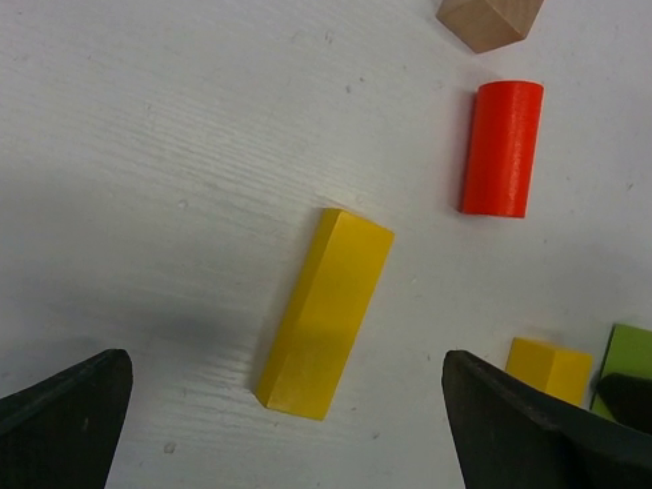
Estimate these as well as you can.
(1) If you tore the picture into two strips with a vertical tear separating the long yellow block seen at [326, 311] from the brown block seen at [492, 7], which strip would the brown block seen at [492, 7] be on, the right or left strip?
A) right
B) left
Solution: A
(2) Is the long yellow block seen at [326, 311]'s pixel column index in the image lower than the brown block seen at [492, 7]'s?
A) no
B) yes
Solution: B
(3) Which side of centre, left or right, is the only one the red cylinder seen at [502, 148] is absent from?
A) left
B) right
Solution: A
